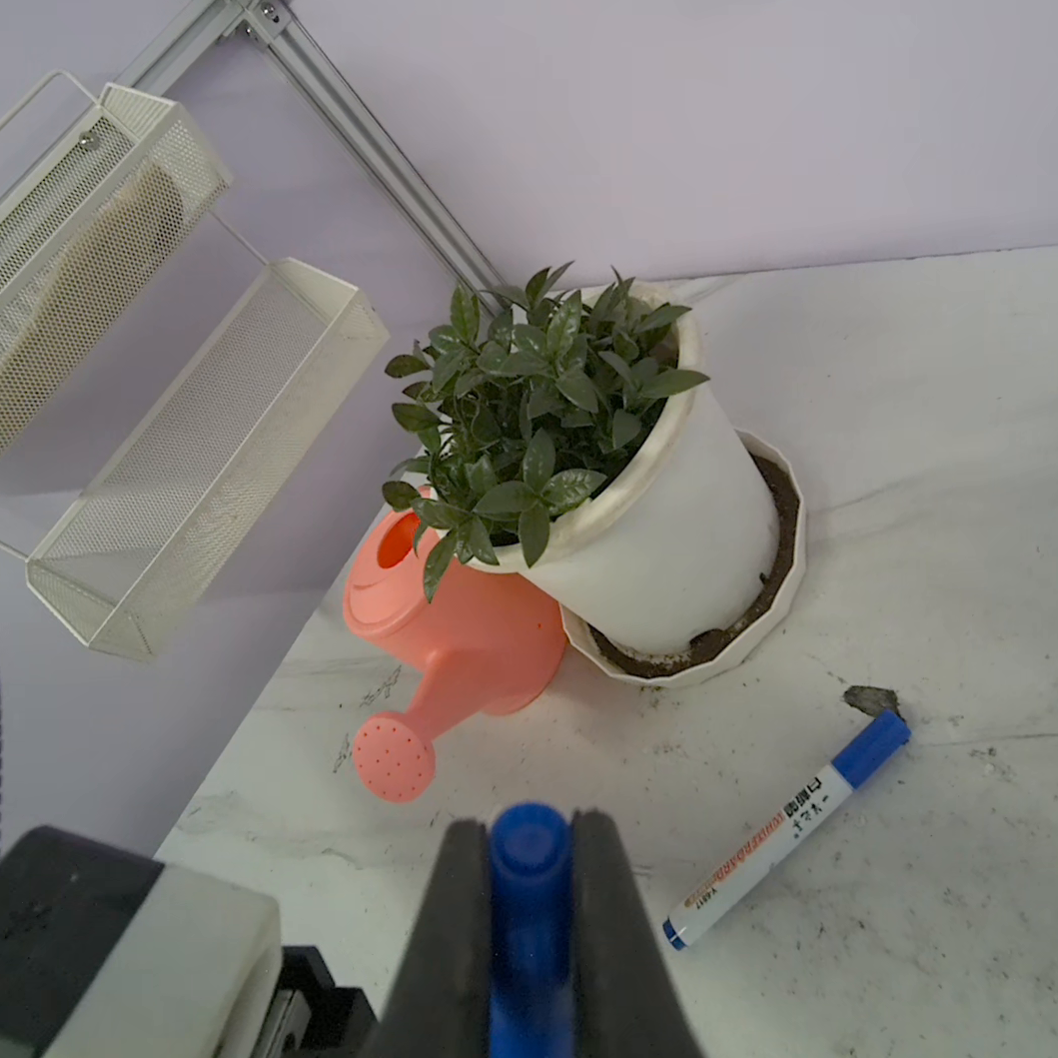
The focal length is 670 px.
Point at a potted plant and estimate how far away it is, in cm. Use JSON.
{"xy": [592, 526], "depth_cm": 28.3}
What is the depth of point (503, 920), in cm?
8.4
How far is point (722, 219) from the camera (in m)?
0.513
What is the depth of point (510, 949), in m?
0.085
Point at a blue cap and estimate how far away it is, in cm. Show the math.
Location: (886, 733)
Edge pixels: (842, 776), (901, 720)
Apparent size = √((901 - 842)² + (776 - 720)²) = 81 px
True size ≈ 3.4 cm
Distance from the camera = focal length · true size / apparent size = 670 · 3.4 / 81 = 28.1 cm
